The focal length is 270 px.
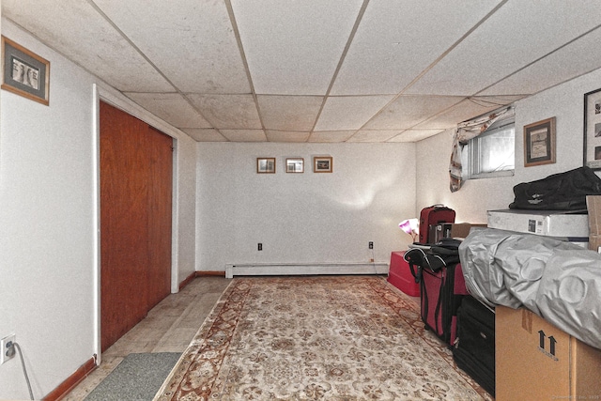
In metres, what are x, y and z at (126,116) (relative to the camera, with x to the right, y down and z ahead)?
(-1.70, -0.81, 2.68)

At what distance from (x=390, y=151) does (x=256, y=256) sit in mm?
2909

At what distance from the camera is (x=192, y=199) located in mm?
4449

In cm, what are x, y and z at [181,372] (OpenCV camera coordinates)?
(-88, 128, 204)

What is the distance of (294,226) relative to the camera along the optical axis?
4.70m

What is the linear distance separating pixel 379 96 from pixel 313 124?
113 centimetres

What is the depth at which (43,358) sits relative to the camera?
66.9 inches

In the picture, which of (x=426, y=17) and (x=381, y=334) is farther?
(x=381, y=334)

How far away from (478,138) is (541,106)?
1.02 meters

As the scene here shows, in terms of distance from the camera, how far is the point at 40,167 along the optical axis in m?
1.68

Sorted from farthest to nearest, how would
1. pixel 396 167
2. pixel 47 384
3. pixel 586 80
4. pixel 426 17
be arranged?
1. pixel 396 167
2. pixel 586 80
3. pixel 47 384
4. pixel 426 17

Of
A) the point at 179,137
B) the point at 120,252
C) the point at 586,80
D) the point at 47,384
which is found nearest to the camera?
the point at 47,384

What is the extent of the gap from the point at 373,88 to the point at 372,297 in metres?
2.57

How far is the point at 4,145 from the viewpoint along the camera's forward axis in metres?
1.46

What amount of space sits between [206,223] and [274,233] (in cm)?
116

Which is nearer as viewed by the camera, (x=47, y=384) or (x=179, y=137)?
(x=47, y=384)

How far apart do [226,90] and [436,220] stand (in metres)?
2.99

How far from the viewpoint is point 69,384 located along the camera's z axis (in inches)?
74.0

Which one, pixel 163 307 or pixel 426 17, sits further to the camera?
pixel 163 307

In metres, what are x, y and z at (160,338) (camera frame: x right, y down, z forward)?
(-1.32, 1.30, 2.59)

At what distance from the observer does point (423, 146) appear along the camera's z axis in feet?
14.7

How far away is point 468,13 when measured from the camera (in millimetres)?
1393

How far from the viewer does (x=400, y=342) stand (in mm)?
2469
